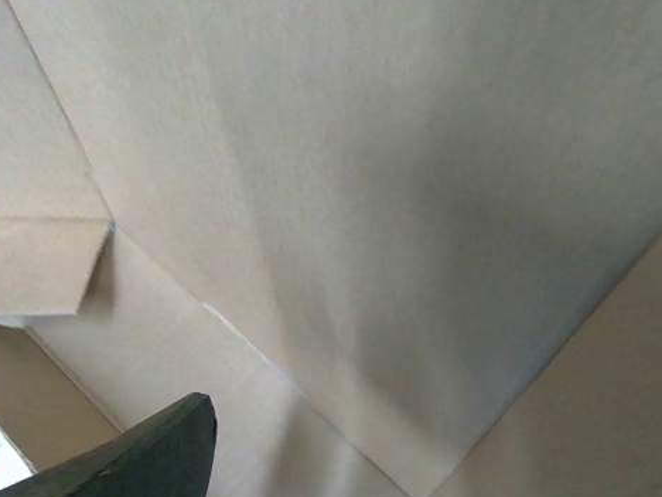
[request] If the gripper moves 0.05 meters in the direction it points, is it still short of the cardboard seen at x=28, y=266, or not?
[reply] Yes.
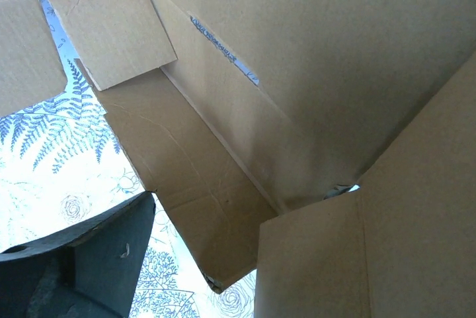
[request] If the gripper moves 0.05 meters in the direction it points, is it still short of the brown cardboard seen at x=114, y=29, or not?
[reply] Yes.
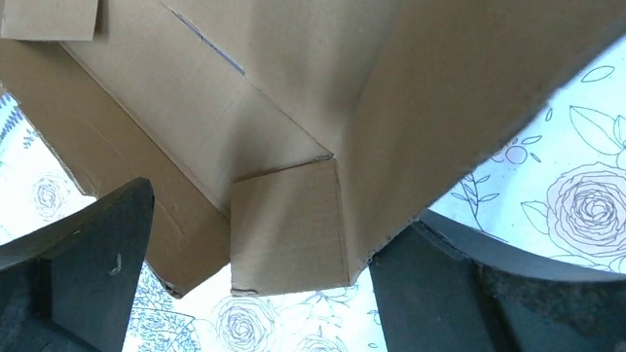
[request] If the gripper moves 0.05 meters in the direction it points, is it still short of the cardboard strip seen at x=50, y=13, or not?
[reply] Yes.
